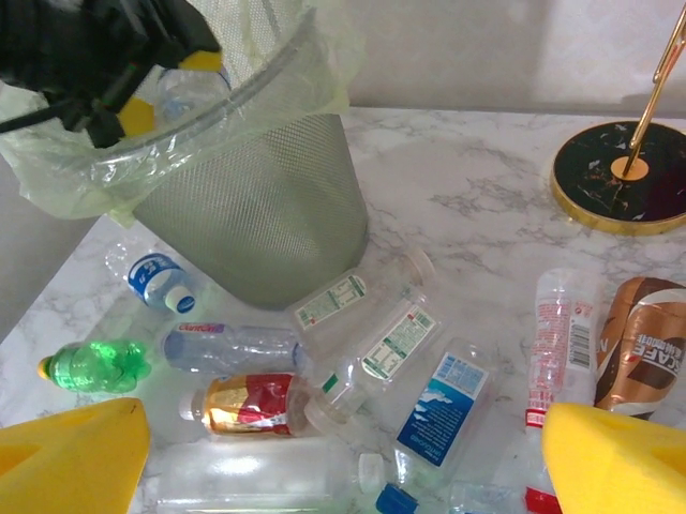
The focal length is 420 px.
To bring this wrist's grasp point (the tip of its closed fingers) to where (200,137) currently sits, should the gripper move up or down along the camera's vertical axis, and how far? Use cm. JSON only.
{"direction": "up", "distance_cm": 11.6}

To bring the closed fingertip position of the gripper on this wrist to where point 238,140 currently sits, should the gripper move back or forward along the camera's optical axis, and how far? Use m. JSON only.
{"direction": "forward", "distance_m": 0.197}

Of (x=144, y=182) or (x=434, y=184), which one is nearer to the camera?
(x=144, y=182)

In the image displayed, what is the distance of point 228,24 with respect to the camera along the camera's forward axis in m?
0.443

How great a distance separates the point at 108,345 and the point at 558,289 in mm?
485

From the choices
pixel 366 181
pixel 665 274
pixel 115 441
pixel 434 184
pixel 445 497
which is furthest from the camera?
pixel 366 181

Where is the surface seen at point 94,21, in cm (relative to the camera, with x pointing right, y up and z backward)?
(-15.6, 15.1, -26.3)

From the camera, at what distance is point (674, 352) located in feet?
1.077

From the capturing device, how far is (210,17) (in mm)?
440

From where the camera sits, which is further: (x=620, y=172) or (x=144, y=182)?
(x=620, y=172)

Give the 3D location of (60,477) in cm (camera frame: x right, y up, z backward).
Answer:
(-4.5, -3.5, -6.7)

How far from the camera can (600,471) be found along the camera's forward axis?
74 millimetres

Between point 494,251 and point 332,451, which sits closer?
point 332,451

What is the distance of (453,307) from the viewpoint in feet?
1.494

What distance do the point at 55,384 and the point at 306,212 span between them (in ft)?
1.250

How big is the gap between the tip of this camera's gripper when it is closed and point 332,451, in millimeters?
314

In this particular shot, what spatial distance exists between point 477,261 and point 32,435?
1.493 ft

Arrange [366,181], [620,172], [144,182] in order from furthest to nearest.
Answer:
[366,181] > [620,172] > [144,182]

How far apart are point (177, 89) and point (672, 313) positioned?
1.744 ft

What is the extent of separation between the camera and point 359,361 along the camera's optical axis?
383mm

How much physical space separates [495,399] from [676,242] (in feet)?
0.817

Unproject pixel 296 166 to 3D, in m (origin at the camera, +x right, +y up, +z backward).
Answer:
(-0.038, 0.078, -0.350)

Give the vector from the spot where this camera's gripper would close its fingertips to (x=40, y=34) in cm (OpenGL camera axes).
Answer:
(-17.4, 16.5, -14.7)

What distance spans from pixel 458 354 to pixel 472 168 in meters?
0.278

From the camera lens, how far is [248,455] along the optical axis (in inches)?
16.49

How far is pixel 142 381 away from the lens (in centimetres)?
51.6

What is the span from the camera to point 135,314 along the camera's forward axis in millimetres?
580
